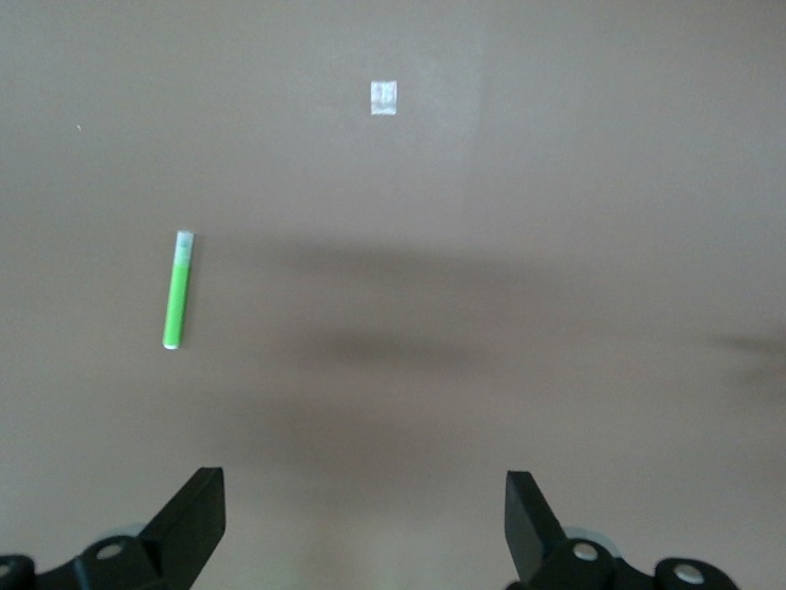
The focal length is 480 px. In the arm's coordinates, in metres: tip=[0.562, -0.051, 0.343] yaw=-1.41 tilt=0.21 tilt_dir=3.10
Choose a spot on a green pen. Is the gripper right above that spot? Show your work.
Green pen: pixel (184, 245)
Spot straight below the gripper: (401, 262)
Error right in the image ≈ -0.223 m
Error up in the image ≈ 0.023 m
Image right, in the arm's axes = (cos(yaw), sin(yaw)) = (cos(-1.41), sin(-1.41)) = (0.160, -0.987)
Image up, in the arm's axes = (-sin(yaw), cos(yaw)) = (0.987, 0.160)
Move = error right * image right + error up * image up = -0.223 * (0.160, -0.987) + 0.023 * (0.987, 0.160) = (-0.013, 0.224) m
New position = tip + move = (0.562, -0.051) + (-0.013, 0.224) = (0.549, 0.173) m
Length of the move = sqrt((-0.013)^2 + 0.224^2) = 0.224 m
Lined up (within 0.02 m)? 0.224 >= 0.02, so no
